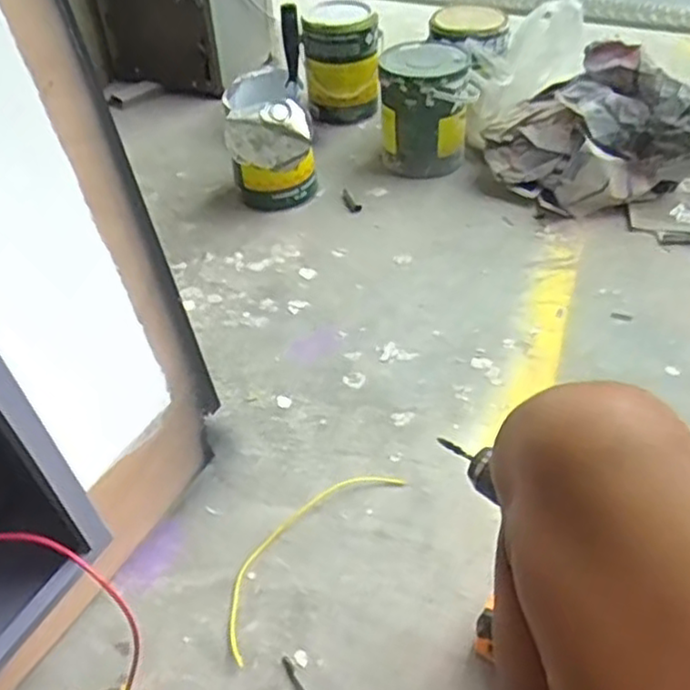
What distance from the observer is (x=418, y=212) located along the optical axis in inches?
51.11

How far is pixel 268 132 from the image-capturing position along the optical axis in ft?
4.01

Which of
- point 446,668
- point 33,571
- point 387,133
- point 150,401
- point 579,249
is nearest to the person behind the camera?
point 33,571

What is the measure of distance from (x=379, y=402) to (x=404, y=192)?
0.55 metres

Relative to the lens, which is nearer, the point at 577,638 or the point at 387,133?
the point at 577,638

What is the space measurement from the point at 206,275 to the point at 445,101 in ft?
1.85

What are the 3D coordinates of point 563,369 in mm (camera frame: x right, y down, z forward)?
(305, 34, 1009)

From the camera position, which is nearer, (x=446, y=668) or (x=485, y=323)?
(x=446, y=668)

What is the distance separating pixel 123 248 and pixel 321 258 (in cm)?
54.5

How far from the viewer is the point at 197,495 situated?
0.88 m

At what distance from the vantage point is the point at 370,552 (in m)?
0.82

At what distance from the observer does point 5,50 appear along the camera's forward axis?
59.4 centimetres

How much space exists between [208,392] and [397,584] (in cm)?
31.8

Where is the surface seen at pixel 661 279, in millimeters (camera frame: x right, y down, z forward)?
(506, -104, 1159)

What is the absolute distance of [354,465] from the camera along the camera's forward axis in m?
0.91

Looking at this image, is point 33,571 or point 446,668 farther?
point 446,668

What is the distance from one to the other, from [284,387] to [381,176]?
610 millimetres

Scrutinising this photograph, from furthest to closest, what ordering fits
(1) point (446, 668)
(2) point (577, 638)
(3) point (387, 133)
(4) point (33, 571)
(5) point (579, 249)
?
(3) point (387, 133) → (5) point (579, 249) → (1) point (446, 668) → (4) point (33, 571) → (2) point (577, 638)

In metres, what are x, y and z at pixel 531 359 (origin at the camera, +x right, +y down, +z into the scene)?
(0.266, 0.020, 1.037)

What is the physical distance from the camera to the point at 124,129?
1.74 metres

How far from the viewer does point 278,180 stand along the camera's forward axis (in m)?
1.29

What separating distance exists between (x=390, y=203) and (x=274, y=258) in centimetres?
25.8

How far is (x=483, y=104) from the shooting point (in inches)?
53.62
